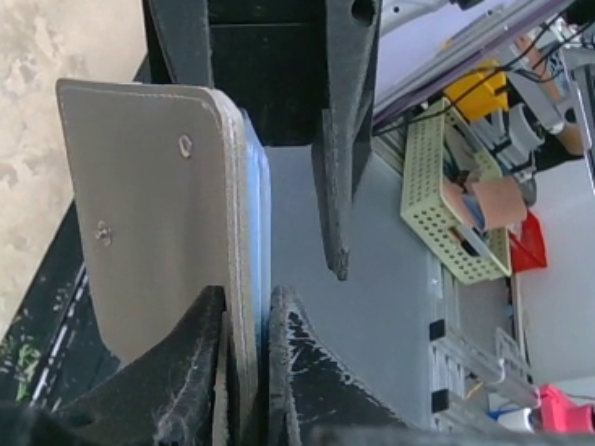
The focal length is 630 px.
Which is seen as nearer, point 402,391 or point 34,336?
point 34,336

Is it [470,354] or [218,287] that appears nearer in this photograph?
[218,287]

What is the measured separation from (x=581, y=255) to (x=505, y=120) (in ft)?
6.751

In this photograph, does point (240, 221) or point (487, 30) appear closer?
point (240, 221)

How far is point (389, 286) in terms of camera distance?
922 millimetres

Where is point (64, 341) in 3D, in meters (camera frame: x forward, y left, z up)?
(0.524, 0.194, -0.098)

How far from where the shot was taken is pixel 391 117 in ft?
3.177

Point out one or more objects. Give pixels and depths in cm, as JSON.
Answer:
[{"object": "credit cards", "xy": [258, 213], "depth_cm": 13.6}]

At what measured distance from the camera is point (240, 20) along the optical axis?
0.208 metres

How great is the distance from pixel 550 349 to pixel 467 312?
232.9cm

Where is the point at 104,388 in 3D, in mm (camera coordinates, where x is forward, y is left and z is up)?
(86, 26, -22)

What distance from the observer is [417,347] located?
2.963 ft

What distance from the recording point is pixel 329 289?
2.661ft

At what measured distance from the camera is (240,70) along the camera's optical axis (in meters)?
0.217

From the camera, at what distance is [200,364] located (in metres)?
0.095

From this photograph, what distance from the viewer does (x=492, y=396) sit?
1013mm

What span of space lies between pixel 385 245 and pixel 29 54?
56.2cm

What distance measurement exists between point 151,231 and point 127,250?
1.6 cm
